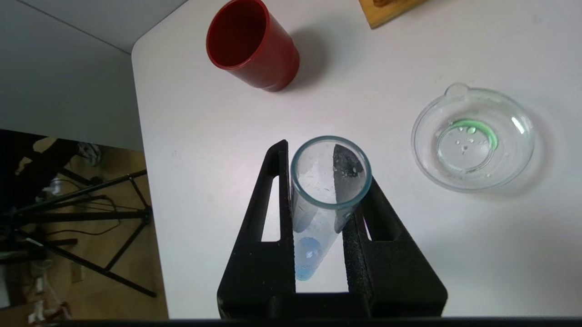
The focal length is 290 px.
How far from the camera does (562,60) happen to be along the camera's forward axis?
25.7cm

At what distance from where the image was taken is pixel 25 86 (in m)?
0.584

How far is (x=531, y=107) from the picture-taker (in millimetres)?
262

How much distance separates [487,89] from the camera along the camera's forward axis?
10.95 inches

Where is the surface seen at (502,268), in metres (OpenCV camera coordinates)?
(0.188, 0.094, 0.255)

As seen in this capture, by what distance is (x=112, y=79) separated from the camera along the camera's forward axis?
24.97 inches

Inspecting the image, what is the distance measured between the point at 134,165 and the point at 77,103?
1.143 meters

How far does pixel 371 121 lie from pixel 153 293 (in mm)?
1605

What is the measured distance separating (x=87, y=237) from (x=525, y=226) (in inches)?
87.94

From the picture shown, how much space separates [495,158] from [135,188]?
1431 mm

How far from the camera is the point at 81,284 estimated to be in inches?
73.03

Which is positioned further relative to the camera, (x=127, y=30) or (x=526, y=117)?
(x=127, y=30)

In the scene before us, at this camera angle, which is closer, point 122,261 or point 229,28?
point 229,28

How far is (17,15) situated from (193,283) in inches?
18.77

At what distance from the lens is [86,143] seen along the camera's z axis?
1.787 m

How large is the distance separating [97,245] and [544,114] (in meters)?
2.169

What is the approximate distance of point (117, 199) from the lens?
5.713 ft

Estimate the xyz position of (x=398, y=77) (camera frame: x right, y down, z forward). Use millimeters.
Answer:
(120, -92, 319)

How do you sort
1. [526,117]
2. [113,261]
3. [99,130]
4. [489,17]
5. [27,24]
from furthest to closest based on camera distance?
[113,261], [99,130], [27,24], [489,17], [526,117]

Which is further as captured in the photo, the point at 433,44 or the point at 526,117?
the point at 433,44

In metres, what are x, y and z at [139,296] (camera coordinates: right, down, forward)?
(-0.801, 0.729, 1.569)

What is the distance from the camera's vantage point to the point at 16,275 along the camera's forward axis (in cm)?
219.9

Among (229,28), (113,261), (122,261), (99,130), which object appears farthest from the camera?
(122,261)
